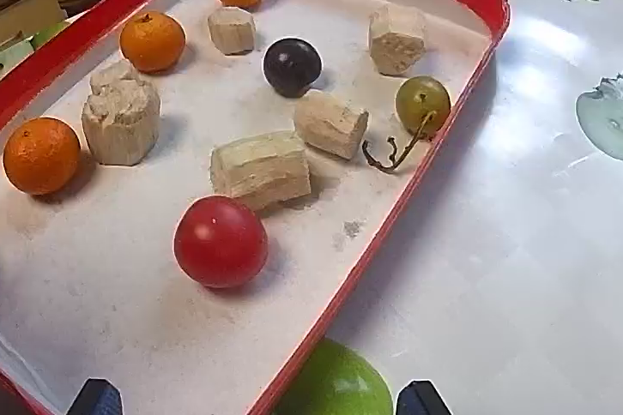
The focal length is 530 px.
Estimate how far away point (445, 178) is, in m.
0.216
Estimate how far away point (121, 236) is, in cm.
21.3
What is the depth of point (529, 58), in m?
0.262
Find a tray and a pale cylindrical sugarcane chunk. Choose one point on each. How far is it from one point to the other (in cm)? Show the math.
Tray: at (87, 291), depth ≈ 20.0 cm
Pale cylindrical sugarcane chunk: at (329, 124), depth ≈ 20.9 cm
Difference in the image plane ≈ 11.7 cm
Depth difference = 20.9 - 20.0 = 0.9 cm
Straight-line distance = sqrt(difference in the image plane^2 + depth difference^2) = sqrt(11.7^2 + 0.9^2) = 11.7 cm
